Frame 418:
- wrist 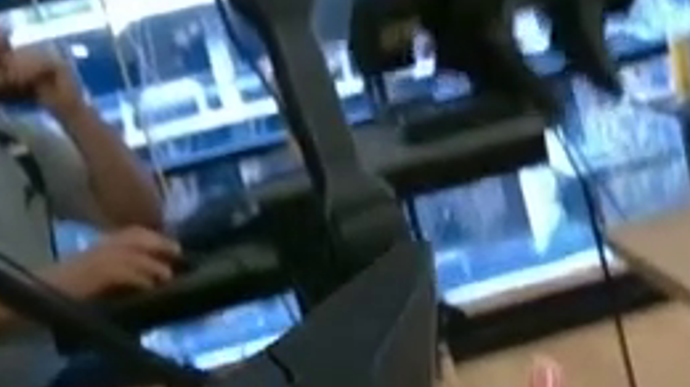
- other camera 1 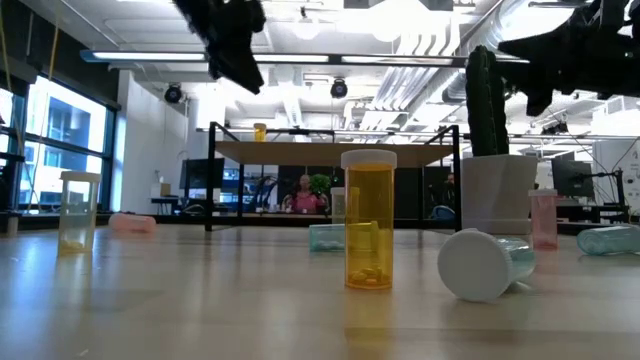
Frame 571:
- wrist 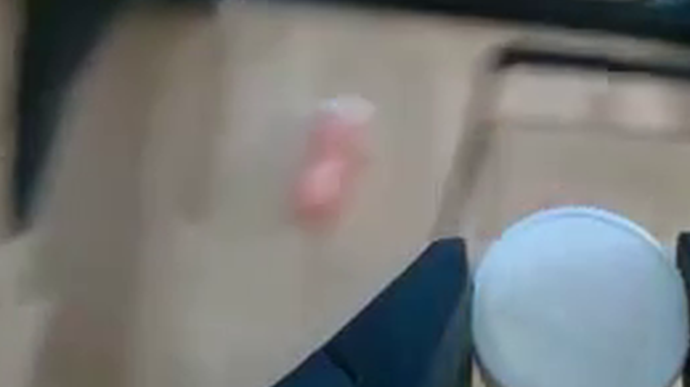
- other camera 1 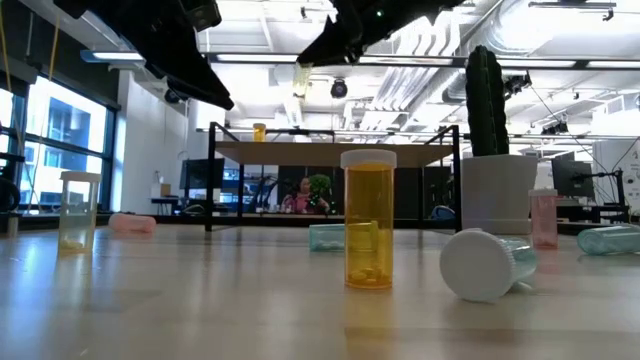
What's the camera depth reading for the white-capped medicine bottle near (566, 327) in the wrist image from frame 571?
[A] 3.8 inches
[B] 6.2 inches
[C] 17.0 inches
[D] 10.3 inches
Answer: [A]
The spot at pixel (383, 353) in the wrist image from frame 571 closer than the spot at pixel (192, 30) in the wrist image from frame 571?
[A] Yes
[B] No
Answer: [A]
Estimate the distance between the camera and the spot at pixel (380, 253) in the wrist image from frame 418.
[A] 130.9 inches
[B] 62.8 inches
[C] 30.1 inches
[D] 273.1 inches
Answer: [C]
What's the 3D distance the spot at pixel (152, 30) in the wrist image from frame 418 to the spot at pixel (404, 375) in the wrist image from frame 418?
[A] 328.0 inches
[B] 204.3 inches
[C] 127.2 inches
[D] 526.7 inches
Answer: [C]
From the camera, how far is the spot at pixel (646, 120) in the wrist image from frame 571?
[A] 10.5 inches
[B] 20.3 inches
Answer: [B]
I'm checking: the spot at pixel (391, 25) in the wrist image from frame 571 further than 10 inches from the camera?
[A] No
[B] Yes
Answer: [B]
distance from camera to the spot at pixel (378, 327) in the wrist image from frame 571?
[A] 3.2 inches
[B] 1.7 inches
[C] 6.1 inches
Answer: [A]
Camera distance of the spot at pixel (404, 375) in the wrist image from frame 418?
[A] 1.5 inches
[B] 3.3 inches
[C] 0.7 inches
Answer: [B]
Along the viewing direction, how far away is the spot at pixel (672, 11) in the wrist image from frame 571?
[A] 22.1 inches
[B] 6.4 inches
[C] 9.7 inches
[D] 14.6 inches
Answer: [A]
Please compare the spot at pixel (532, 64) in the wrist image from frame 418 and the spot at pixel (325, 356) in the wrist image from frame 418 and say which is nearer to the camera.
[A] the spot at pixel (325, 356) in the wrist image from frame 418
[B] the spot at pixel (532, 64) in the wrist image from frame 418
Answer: [A]
